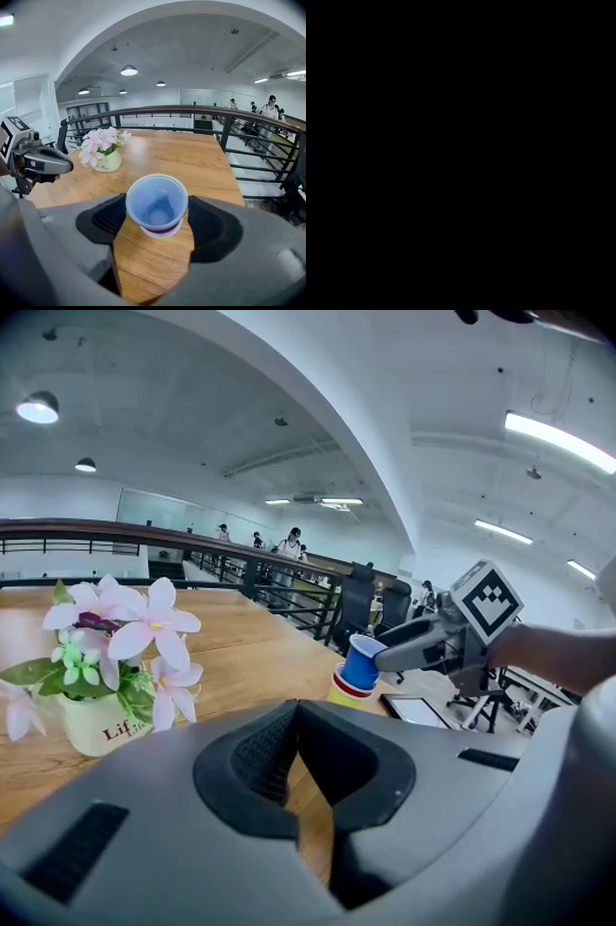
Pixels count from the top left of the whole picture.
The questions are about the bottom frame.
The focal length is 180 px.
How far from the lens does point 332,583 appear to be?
2.261 metres

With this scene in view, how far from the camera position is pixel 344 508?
192.29 inches

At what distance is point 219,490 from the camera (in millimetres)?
4590

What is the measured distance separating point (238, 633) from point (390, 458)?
2746 mm

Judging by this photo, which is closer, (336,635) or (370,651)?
(370,651)

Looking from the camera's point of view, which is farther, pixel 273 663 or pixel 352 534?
pixel 352 534

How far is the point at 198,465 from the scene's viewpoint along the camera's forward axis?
3701 millimetres

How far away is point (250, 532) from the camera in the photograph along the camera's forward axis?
5421mm

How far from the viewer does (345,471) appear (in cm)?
348.8

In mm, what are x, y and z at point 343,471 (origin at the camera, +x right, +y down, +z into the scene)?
(871, -3383, 3507)

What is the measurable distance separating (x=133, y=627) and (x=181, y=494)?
6.207 meters

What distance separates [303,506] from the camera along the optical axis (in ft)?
18.149

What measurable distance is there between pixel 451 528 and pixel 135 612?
6.105 m

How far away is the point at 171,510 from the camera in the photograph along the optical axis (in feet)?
13.257

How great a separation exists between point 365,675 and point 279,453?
4.986m

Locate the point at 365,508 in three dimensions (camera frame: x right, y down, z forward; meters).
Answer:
(1.786, -3.357, 4.955)

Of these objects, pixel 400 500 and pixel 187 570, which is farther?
pixel 187 570

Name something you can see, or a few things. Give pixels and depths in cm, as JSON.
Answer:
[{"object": "yellow cup", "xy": [344, 698], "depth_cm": 26.7}]
